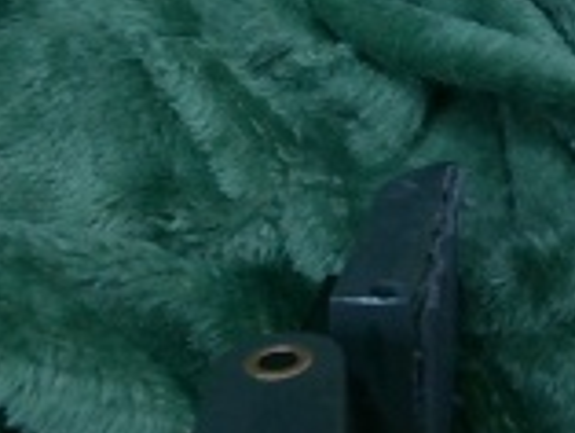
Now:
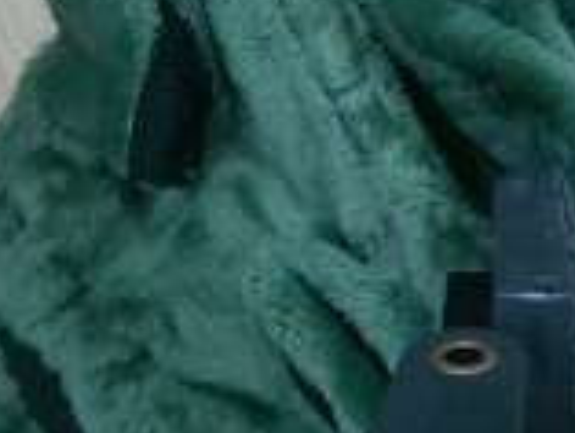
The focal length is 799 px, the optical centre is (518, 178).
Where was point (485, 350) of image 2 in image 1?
on the gripper
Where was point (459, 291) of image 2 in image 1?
on the gripper
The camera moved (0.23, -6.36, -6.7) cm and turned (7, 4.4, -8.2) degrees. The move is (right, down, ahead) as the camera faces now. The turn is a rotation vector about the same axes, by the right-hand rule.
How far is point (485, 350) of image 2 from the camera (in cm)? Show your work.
In image 1: it moves with the camera, so can't triangulate
Depth ~ 7.0 cm
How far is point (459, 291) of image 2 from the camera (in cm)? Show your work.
In image 1: it moves with the camera, so can't triangulate
Depth ~ 8.4 cm
